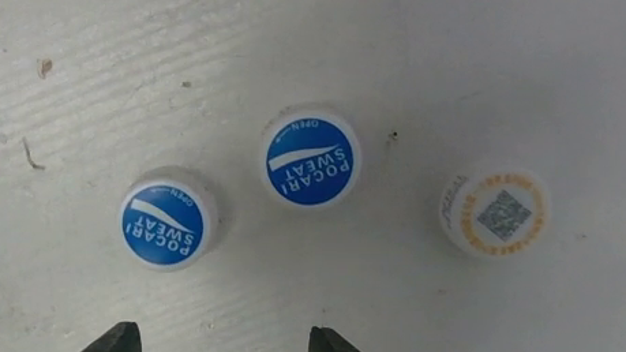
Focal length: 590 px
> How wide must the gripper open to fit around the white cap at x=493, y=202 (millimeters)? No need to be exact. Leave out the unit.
31
